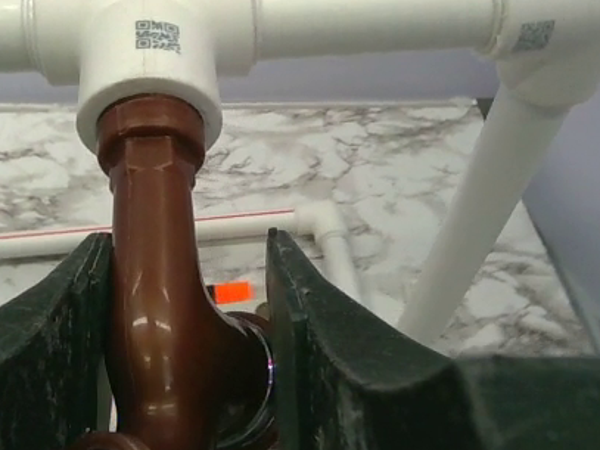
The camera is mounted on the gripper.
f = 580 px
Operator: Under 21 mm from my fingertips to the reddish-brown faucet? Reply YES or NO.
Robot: NO.
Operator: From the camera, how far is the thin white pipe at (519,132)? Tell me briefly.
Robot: Close to 209 mm.
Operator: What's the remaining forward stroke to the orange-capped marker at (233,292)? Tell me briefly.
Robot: 172 mm more.
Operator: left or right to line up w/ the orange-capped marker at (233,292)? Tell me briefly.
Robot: Easy: right.
